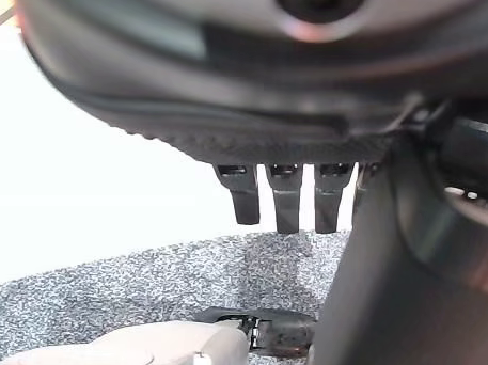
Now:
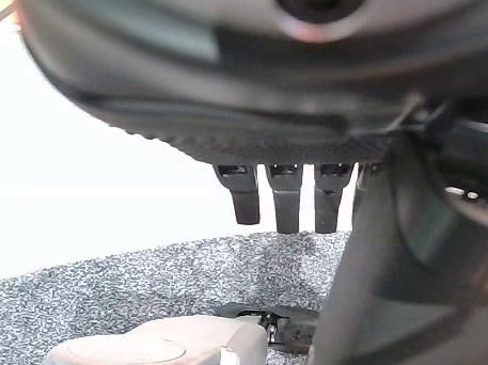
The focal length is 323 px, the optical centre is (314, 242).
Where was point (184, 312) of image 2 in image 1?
[161, 319]
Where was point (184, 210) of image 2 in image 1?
[159, 214]
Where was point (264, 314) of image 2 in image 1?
[245, 318]
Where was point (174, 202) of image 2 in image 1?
[148, 206]
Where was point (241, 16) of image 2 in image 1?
on the gripper
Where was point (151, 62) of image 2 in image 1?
on the gripper
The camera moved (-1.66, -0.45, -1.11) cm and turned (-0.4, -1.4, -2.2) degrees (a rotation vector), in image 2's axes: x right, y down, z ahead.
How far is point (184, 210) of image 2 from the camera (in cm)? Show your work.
Match in image 1: (159, 214)
Lens distortion: small
With the camera's turn undone = (159, 214) rotated by (0.4, 1.4, 2.2) degrees = (170, 206)
Shift in x = 170 - 184 = -14 px
Pixels from centre = 170 - 314 = -144 px
Depth = (focal length * move right - pixels from centre * move ahead) / shift = (323 * (-1.66) - (-144) * (-1.11)) / (-14) = (-536.18 - 159.84) / (-14) = -696.02 / (-14) = 49.7 cm
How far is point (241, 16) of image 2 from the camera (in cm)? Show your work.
Match in image 1: it moves with the camera, so can't triangulate
Estimated depth ~ 4.5 cm
